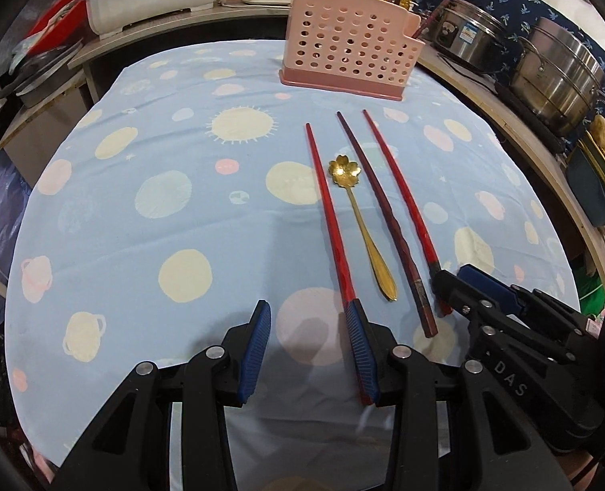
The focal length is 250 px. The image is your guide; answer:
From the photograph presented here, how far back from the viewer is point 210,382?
0.06m

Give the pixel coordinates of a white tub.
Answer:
(147,5)

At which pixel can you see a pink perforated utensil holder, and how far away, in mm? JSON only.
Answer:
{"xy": [349, 41], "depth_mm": 229}

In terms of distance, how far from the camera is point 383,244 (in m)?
0.17

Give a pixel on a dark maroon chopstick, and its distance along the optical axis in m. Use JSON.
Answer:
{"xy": [387, 209], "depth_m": 0.185}

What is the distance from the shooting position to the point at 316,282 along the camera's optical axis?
15.0 centimetres

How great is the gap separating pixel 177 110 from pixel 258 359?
0.881 feet

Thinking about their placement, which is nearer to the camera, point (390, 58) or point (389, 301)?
point (389, 301)

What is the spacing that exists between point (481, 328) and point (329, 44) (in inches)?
12.77

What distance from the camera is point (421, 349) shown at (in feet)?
0.45

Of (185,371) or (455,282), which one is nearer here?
(185,371)

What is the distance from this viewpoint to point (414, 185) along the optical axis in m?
0.21

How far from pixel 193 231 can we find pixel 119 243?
5.9 centimetres

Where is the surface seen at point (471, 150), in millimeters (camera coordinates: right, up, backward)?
(242, 135, -275)

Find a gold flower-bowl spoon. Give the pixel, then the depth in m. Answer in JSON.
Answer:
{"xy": [361, 225], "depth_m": 0.177}

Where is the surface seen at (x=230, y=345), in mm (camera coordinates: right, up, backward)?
(-28, -38, -87)

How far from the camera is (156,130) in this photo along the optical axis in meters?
0.20

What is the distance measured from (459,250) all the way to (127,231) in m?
0.26

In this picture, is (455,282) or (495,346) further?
(455,282)

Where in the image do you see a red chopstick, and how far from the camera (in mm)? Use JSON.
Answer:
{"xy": [330, 213], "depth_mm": 176}

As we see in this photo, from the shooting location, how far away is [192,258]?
14.6 cm

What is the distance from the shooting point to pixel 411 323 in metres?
0.14
